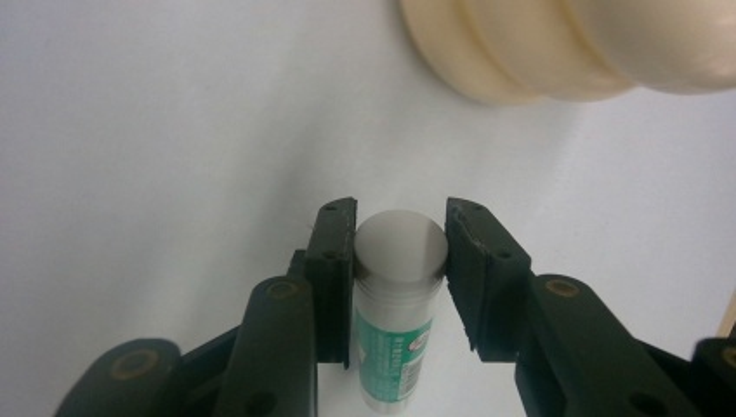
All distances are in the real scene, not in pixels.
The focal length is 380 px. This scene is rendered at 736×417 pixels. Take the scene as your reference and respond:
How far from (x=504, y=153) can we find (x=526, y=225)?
4.2 cm

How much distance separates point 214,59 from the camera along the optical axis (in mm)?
124

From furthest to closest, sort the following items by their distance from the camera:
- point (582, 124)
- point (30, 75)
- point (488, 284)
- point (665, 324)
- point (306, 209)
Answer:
point (665, 324), point (582, 124), point (306, 209), point (30, 75), point (488, 284)

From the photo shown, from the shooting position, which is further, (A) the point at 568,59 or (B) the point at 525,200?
(B) the point at 525,200

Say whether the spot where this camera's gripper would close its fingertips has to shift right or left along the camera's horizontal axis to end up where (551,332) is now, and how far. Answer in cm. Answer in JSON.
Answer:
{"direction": "right", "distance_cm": 1.9}

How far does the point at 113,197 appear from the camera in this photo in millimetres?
119

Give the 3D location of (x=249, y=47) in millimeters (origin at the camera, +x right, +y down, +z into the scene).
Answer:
(-40, -54, 128)

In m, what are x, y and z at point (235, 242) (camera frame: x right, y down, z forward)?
(-0.048, 0.013, 0.137)

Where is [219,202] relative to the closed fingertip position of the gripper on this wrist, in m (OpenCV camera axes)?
(-0.061, -0.008, 0.020)

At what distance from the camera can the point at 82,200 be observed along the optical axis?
0.116 metres

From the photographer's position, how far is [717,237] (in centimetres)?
28.4

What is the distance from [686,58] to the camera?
3.37 inches

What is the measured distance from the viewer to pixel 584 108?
0.200m

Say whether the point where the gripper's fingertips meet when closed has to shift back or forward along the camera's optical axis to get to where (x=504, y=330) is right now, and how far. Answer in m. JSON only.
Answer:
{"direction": "back", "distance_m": 0.037}

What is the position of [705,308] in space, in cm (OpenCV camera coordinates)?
(26.5, 7.9, 29.4)

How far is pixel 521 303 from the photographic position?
0.238 feet

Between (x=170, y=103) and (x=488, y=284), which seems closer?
(x=488, y=284)

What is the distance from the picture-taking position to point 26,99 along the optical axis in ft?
0.349

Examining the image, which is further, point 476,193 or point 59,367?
point 476,193

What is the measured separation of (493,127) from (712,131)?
194 mm

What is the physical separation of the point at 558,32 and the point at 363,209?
0.296 ft

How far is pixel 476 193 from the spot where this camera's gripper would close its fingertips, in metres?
0.081

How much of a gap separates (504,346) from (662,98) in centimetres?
23.3

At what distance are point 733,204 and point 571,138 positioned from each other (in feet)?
0.632

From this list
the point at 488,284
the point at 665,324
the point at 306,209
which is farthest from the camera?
the point at 665,324

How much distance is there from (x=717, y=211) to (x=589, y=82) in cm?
25.6

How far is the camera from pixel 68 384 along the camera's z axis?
0.123 metres
